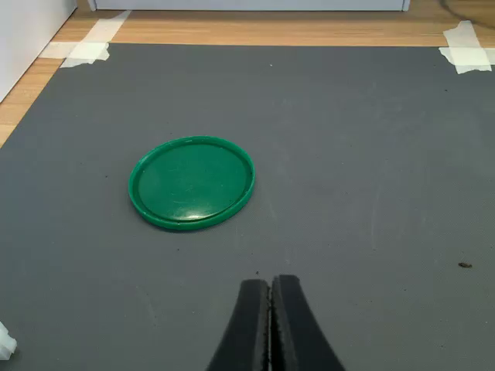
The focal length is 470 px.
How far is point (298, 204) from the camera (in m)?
0.313
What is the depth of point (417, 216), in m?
0.304
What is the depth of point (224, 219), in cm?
30.4
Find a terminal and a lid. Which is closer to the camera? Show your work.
Terminal: pixel (5, 342), depth ≈ 24.2 cm
Lid: pixel (192, 183), depth ≈ 32.7 cm
Compare the depths: 24.2 < 32.7
Closer: terminal
